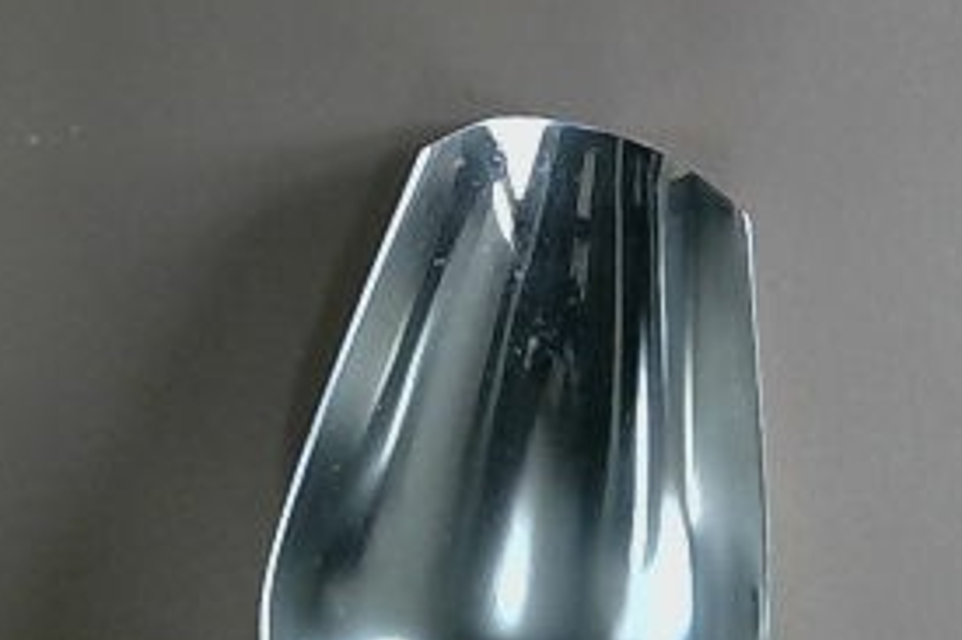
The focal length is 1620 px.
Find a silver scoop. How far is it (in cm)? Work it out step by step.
Location: (519, 512)
Opposite edges: (281, 523), (765, 637)
Span in pixels = √((765 - 281)² + (637 - 523)²) = 497 px
Physical span ≈ 10.2 cm
Distance from the camera = focal length · physical span / span in pixels = 1620 · 10.2 / 497 = 33.2 cm
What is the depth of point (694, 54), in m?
0.352
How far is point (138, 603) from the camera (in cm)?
34.0
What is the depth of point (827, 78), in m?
0.356
